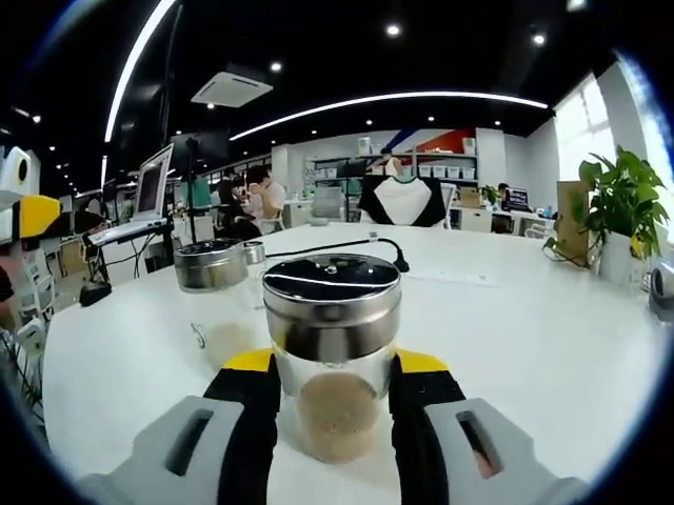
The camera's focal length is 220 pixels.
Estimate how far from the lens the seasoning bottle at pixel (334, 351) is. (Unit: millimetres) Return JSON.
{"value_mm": 67}

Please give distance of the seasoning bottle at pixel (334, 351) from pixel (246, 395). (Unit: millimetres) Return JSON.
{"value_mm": 35}

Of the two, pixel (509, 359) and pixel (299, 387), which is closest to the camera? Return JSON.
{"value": "pixel (299, 387)"}

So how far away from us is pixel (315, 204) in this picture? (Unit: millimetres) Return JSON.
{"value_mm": 3478}

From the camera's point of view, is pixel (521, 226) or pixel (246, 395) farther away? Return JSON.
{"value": "pixel (521, 226)"}

